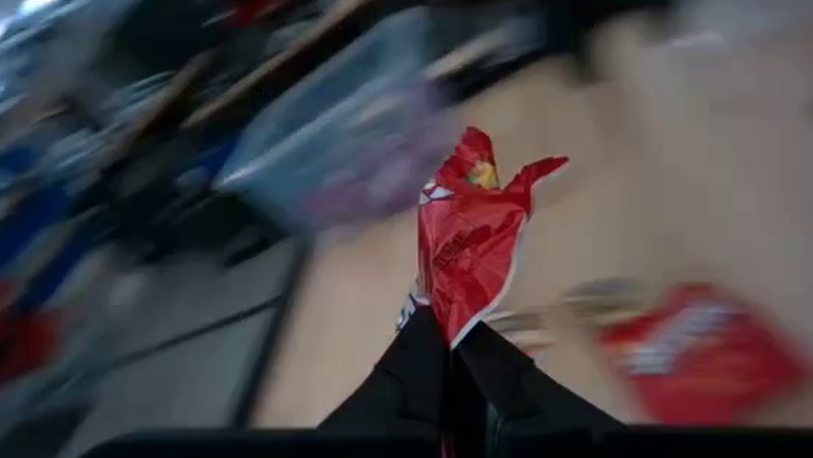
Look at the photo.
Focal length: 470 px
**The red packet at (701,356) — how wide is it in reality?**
About 7.6 centimeters.

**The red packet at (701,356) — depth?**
That's 25.2 centimeters.

